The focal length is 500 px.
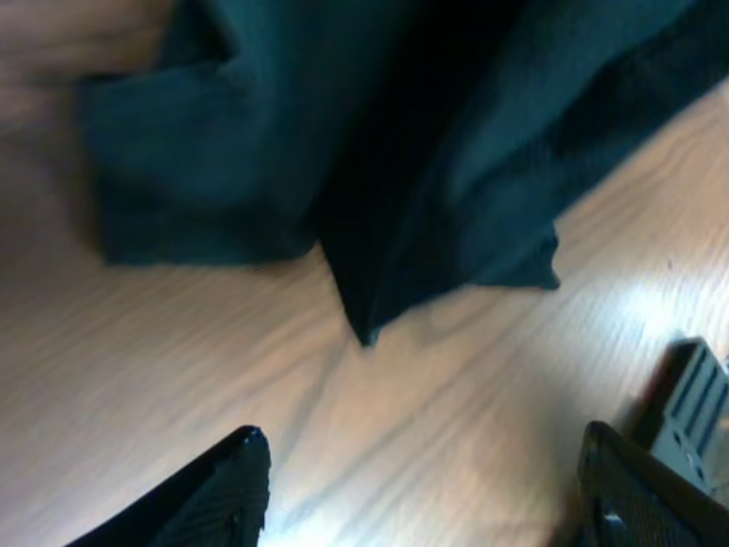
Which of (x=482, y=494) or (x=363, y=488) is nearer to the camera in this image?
(x=363, y=488)

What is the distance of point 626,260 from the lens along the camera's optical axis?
0.419 metres

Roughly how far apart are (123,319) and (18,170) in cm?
8.1

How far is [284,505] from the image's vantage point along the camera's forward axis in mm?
250

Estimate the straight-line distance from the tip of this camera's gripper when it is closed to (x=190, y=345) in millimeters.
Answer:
180

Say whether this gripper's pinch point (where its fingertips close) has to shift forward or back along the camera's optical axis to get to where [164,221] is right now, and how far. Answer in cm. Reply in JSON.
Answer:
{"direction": "forward", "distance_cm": 14.1}

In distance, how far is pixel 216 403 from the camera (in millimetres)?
248

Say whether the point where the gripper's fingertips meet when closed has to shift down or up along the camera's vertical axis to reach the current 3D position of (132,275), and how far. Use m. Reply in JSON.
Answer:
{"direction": "up", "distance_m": 0.033}

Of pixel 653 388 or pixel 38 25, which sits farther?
pixel 653 388

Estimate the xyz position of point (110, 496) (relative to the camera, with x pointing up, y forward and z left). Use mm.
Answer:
(-95, 221, 108)

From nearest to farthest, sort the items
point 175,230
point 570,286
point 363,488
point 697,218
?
point 175,230 → point 363,488 → point 570,286 → point 697,218

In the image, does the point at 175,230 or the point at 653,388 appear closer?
the point at 175,230

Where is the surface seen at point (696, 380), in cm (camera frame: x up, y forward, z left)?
(-9.1, 38.9, -28.1)

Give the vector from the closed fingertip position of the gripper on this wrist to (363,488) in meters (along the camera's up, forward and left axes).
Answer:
(-0.083, 0.174, 0.009)

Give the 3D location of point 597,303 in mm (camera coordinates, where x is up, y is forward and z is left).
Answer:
(-24, 389, -192)

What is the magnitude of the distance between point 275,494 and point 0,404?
0.123 meters

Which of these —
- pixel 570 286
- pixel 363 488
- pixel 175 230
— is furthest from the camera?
pixel 570 286

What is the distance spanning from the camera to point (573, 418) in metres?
0.347

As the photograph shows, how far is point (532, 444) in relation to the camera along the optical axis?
32.5cm

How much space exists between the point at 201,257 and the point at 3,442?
108 millimetres

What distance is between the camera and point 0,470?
0.684 ft

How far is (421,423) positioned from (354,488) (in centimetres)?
5.4

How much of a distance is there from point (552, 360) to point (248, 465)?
1.013ft

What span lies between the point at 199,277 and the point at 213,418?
0.070 metres

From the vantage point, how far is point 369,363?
28.8 centimetres

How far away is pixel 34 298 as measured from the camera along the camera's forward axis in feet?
0.746

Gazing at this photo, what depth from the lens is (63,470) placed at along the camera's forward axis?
217 millimetres
